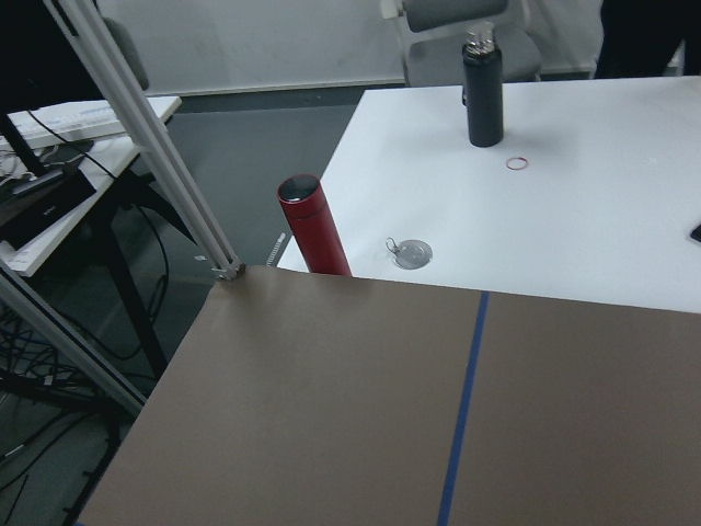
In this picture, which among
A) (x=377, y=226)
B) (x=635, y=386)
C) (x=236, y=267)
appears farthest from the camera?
(x=377, y=226)

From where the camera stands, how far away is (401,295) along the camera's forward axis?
0.655m

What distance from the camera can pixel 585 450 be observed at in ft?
1.617

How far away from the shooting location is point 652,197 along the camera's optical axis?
0.730m

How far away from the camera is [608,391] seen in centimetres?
52.3

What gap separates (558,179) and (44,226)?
3.337ft

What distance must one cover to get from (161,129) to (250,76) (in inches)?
84.80

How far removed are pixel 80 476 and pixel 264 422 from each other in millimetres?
1165

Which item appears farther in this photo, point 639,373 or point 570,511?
point 639,373

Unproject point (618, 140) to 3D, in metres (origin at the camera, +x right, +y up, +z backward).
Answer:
(0.431, 0.200, -0.818)

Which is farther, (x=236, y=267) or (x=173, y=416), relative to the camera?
(x=236, y=267)

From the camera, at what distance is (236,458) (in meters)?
0.566

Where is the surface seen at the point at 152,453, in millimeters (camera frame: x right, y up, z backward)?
(-230, -219, -592)

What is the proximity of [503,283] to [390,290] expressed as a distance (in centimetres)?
15.7

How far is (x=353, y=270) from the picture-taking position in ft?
2.510

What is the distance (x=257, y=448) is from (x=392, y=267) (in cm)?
31.8

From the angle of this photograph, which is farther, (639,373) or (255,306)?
(255,306)

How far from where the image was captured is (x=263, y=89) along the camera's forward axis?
8.500 feet

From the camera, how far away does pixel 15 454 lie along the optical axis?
154.0cm

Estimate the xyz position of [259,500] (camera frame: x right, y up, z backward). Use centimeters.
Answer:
(-9.6, -24.6, -53.2)

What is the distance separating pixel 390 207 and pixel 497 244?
0.629 feet

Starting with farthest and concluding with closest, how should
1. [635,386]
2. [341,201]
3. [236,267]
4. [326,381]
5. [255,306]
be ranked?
[341,201] → [236,267] → [255,306] → [326,381] → [635,386]

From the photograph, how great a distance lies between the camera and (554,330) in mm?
577
